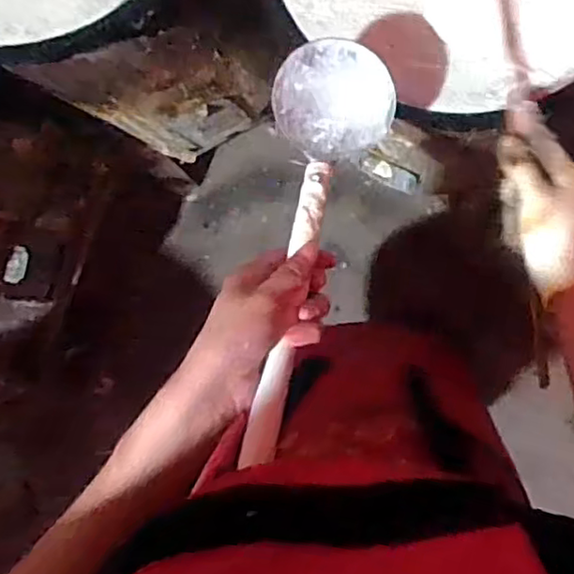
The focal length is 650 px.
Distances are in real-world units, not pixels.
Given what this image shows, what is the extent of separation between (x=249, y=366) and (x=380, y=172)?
573 mm

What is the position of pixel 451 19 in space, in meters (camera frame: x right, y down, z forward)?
(0.162, -0.263, 0.590)

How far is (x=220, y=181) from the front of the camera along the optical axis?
5.022 feet

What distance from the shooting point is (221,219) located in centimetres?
157.6

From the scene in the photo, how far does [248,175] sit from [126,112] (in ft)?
2.10

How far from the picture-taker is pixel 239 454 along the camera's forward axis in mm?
419

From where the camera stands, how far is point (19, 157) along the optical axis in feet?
4.09

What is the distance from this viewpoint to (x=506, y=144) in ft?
1.69

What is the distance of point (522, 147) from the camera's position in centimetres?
51.2

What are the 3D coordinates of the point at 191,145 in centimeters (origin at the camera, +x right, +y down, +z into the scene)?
(-15.5, -25.2, 116.2)

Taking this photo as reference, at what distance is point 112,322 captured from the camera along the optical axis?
142.0 cm

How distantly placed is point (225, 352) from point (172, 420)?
0.158ft

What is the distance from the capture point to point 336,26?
614 mm

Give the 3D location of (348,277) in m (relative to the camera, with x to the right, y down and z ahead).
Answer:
(0.149, -0.027, 1.456)

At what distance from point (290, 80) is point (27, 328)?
0.84 meters

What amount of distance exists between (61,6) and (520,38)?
1.446ft

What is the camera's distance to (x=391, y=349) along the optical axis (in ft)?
2.90
